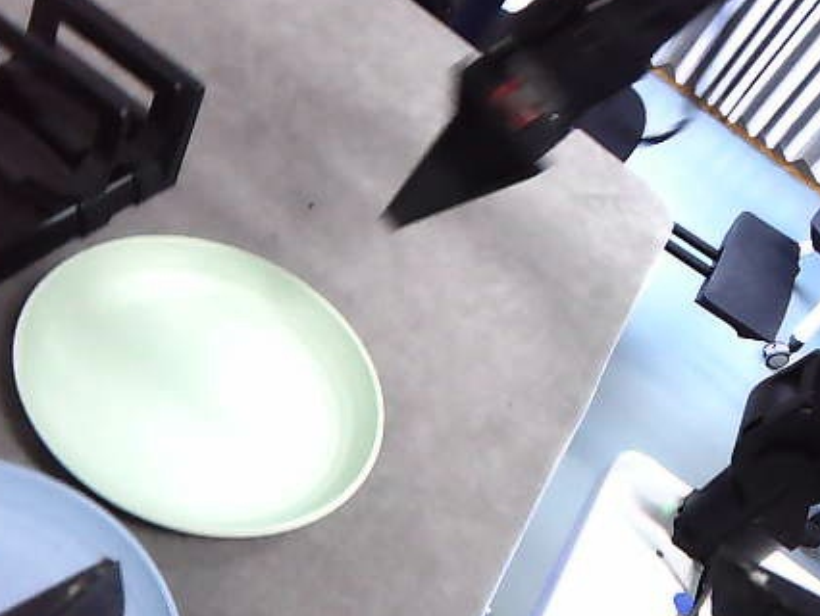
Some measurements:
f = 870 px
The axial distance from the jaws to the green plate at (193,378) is 35.5 centimeters.
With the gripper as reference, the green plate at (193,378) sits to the left.
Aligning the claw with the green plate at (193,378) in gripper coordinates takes 12.8 centimeters to the left and 8.6 centimeters down.
